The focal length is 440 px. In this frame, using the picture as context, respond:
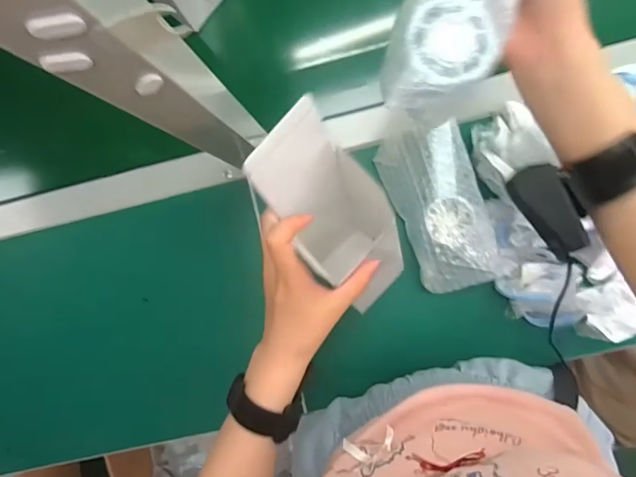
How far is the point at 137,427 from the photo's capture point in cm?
56.3

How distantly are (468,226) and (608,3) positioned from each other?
49.1 centimetres

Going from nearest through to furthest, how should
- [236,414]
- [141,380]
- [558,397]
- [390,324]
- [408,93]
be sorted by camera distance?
[408,93]
[236,414]
[558,397]
[390,324]
[141,380]

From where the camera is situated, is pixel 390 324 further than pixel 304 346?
Yes

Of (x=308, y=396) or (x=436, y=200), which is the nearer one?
(x=436, y=200)

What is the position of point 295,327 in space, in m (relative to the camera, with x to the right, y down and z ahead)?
(-0.017, 0.069, 0.339)

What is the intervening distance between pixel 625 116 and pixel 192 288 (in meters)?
0.534

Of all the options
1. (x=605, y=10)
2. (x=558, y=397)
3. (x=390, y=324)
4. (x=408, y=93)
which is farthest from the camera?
(x=605, y=10)

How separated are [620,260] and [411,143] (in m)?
0.225

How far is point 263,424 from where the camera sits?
1.142 feet

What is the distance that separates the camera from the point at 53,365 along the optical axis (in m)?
0.571

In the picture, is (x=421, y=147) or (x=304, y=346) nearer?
(x=304, y=346)

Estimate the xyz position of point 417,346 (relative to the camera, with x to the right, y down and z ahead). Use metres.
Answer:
(0.116, 0.126, 0.512)

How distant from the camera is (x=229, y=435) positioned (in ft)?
1.131

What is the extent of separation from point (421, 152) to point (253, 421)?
305 millimetres

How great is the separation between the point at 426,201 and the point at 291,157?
196 millimetres

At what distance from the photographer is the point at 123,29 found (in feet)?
0.547

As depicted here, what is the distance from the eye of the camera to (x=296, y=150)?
0.314 metres

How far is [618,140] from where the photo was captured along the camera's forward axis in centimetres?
28.6

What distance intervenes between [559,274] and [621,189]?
0.222 m

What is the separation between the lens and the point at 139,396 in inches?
22.54

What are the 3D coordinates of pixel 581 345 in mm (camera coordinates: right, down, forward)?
(302, 123, 504)

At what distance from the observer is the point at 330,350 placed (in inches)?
21.15
